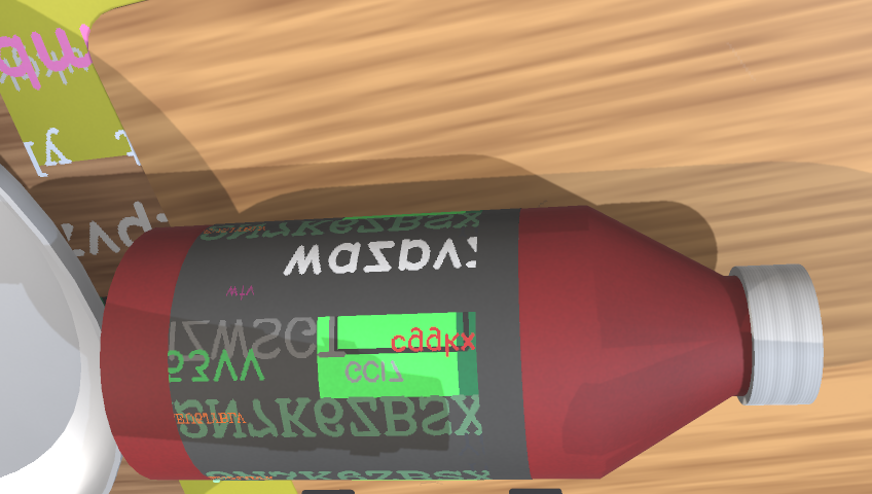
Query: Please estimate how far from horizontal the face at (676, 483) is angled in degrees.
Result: 0
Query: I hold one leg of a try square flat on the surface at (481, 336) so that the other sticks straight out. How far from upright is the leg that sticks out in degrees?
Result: 39
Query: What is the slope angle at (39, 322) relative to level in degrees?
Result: 0
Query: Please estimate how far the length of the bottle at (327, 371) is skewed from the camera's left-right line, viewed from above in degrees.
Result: 7
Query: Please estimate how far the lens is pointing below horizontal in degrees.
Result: 58
